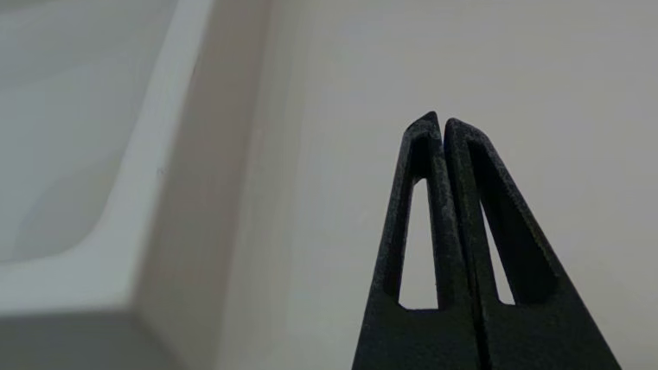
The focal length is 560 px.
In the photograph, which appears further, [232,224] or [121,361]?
[232,224]

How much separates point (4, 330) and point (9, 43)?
0.305m

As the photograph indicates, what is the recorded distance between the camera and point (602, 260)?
0.659ft

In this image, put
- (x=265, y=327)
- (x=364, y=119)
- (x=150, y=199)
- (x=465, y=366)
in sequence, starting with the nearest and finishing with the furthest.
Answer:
(x=465, y=366) < (x=150, y=199) < (x=265, y=327) < (x=364, y=119)

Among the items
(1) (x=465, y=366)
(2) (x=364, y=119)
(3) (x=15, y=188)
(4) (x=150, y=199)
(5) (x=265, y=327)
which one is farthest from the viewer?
(3) (x=15, y=188)

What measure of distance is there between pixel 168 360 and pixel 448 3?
22.9 centimetres

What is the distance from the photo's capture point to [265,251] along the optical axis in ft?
0.750

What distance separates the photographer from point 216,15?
0.764 feet

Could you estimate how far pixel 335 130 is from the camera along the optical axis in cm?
26.0

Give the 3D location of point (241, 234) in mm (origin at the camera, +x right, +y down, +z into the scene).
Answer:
(-34, 20, 235)

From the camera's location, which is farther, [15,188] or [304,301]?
[15,188]

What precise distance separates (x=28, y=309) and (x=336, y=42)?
19.4cm

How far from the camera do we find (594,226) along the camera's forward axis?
0.209m

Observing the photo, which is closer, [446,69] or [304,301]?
[304,301]

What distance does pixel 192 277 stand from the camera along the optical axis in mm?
193

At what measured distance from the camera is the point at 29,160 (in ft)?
1.058

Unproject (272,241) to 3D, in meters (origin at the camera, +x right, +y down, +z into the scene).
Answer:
(-0.022, 0.022, 0.231)

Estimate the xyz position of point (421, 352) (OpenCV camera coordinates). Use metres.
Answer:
(0.012, 0.022, 0.074)

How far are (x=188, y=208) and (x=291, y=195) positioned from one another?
0.057 m

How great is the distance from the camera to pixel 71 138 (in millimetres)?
326

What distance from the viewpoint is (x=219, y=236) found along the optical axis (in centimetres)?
21.7

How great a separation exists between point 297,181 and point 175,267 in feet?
0.253

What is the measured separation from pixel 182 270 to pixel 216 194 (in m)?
0.041
